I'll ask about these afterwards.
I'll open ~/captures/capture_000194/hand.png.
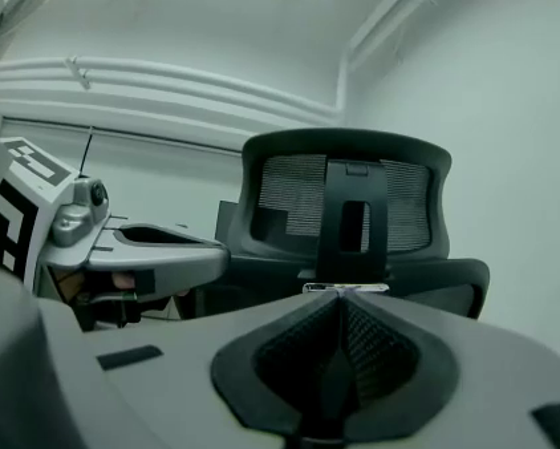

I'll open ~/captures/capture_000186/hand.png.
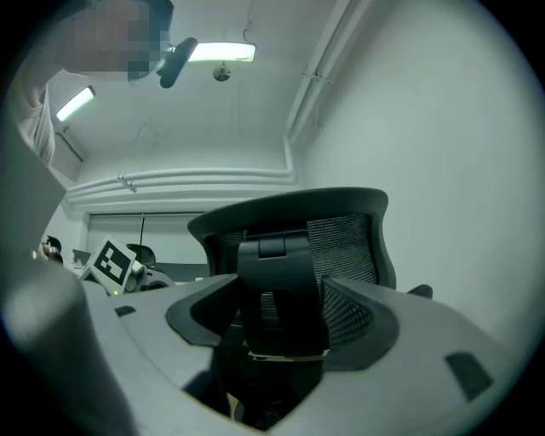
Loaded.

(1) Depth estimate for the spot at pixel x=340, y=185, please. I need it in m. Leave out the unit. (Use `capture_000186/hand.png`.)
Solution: 1.38
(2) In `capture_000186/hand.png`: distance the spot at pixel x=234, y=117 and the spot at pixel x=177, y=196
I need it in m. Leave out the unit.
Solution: 1.61
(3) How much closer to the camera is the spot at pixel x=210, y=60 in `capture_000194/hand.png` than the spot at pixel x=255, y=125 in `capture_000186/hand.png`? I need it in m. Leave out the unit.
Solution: 0.29
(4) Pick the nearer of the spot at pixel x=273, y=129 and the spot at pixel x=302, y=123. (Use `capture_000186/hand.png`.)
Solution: spot at pixel x=302, y=123
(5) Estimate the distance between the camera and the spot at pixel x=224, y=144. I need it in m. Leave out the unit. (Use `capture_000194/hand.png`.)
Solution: 1.89
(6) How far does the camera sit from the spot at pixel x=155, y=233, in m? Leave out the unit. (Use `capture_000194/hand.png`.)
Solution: 0.18
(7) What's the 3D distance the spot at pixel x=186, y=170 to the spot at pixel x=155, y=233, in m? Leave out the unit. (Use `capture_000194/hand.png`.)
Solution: 1.98
